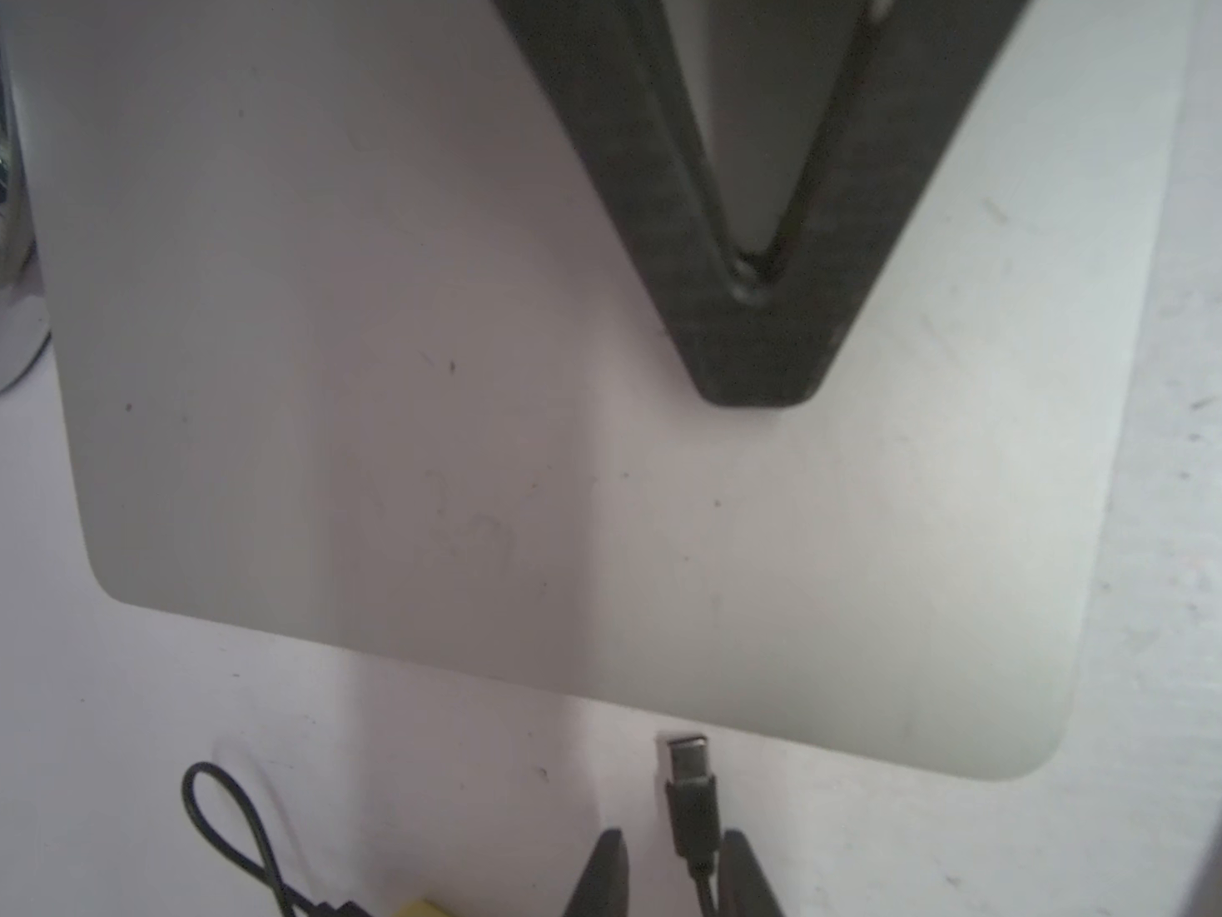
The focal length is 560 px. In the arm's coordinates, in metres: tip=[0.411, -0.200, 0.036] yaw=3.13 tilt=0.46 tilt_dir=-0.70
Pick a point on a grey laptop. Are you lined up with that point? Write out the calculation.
Grey laptop: at (493, 421)
Going straight down, the gripper lands at: (660, 774)
Error right in the image ≈ -0.029 m
Error up in the image ≈ 0.064 m
Image right, in the arm's axes = (cos(yaw), sin(yaw)) = (cos(3.13), sin(3.13)) = (-1.000, 0.012)
Image up, in the arm's axes = (-sin(yaw), cos(yaw)) = (-0.012, -1.000)
Move = error right · image right + error up · image up = -0.029 · (-1.000, 0.012) + 0.064 · (-0.012, -1.000) = (0.028, -0.064) m
Target = tip + move = (0.411, -0.200) + (0.028, -0.064) = (0.439, -0.264) m
Distance to move = √(0.028² + (-0.064)²) = 0.070 m
Lined up (within 0.02 m)? 0.070 ≥ 0.02, so no
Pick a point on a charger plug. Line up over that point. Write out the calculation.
Charger plug: at (692, 792)
Going straight down, the gripper lands at: (660, 774)
Error right in the image ≈ 0.007 m
Error up in the image ≈ 0.000 m
Image right, in the arm's axes = (cos(yaw), sin(yaw)) = (cos(3.13), sin(3.13)) = (-1.000, 0.012)
Image up, in the arm's axes = (-sin(yaw), cos(yaw)) = (-0.012, -1.000)
Move = error right · image right + error up · image up = 0.007 · (-1.000, 0.012) + 0.000 · (-0.012, -1.000) = (-0.007, 0.000) m
Target = tip + move = (0.411, -0.200) + (-0.007, 0.000) = (0.404, -0.200) m
Distance to move = √((-0.007)² + 0.000²) = 0.007 m
Already lined up (within 0.02 m)? 0.007 < 0.02, so yes
